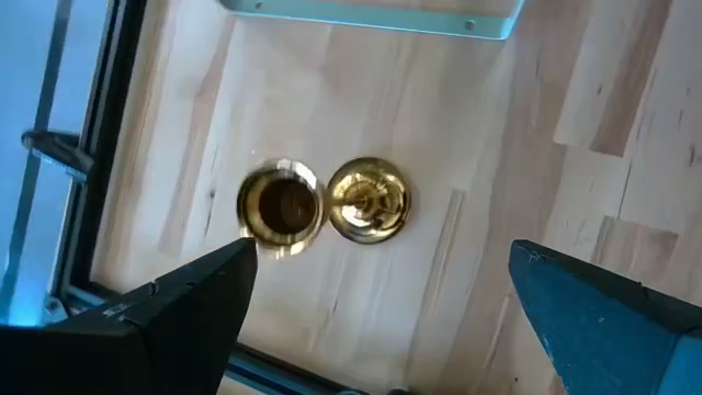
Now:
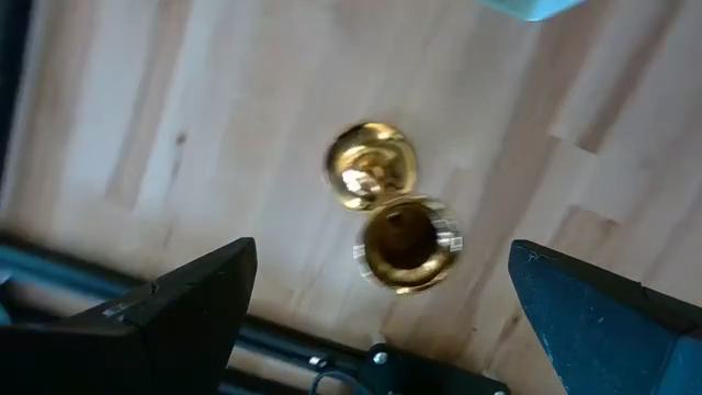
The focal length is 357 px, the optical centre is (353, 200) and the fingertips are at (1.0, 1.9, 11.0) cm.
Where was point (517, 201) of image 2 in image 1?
[533, 217]
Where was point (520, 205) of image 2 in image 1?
[538, 222]
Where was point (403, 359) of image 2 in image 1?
out of view
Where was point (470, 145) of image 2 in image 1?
[464, 166]
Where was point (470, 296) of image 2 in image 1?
[500, 336]
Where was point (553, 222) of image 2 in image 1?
[589, 238]
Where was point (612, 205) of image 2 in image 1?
[664, 215]
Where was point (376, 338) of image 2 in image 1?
[400, 385]
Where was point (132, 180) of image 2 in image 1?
[177, 235]
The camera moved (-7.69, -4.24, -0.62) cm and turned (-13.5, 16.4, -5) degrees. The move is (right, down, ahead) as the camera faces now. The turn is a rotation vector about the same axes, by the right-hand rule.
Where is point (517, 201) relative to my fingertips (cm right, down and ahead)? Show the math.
In image 1: (533, 217)
Lens distortion: small
With the camera's turn undone = (533, 217) rotated by (13.5, -16.4, 5) degrees = (421, 144)
Parallax in x = 421 - 517 = -96 px
Pixels from centre = 421 - 353 = 68 px
Depth = (focal length * move right - pixels from centre * move ahead) / parallax = (357 * (-7.69) - 68 * (-0.62)) / (-96) = (-2745.33 - (-42.16)) / (-96) = -2703.17 / (-96) = 28.2 cm
Right of the camera = (x - centre x) * depth / focal length = (517 - 353) * 28.2 / 357 = 13.0 cm
Down from the camera = (y - centre y) * depth / focal length = (201 - 200) * 28.2 / 357 = 0.1 cm
From the fingertips = (right, down, depth) - fingertips = (13.0, 0.1, 28.2) - (1.0, 1.9, 11.0) = (12.0, -1.8, 17.2) cm
Would the fingertips close on that exact spot? no
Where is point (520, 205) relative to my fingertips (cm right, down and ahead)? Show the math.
In image 1: (538, 222)
Lens distortion: small
With the camera's turn undone = (538, 222) rotated by (13.5, -16.4, 5) degrees = (424, 149)
Parallax in x = 424 - 520 = -96 px
Pixels from centre = 424 - 353 = 71 px
Depth = (focal length * move right - pixels from centre * move ahead) / parallax = (357 * (-7.69) - 71 * (-0.62)) / (-96) = (-2745.33 - (-44.02)) / (-96) = -2701.31 / (-96) = 28.1 cm
Right of the camera = (x - centre x) * depth / focal length = (520 - 353) * 28.1 / 357 = 13.1 cm
Down from the camera = (y - centre y) * depth / focal length = (205 - 200) * 28.1 / 357 = 0.4 cm
From the fingertips = (right, down, depth) - fingertips = (13.1, 0.4, 28.1) - (1.0, 1.9, 11.0) = (12.1, -1.5, 17.1) cm
Would the fingertips close on that exact spot? no
